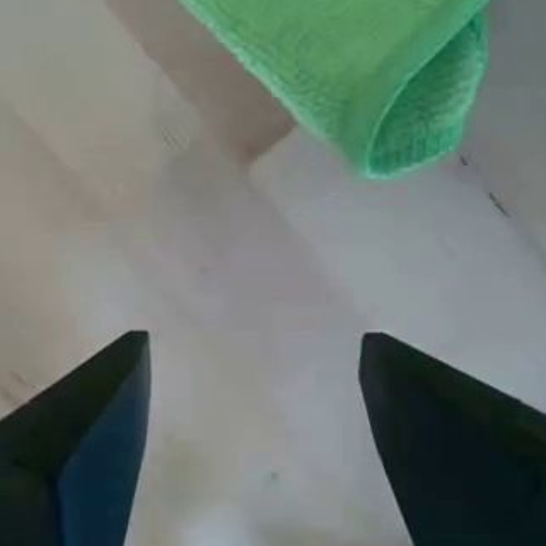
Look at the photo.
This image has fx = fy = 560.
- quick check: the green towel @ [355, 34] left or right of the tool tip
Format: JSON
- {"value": "right"}
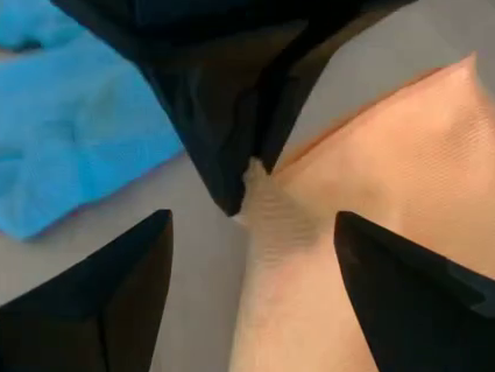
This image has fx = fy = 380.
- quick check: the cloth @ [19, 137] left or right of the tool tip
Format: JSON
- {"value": "left"}
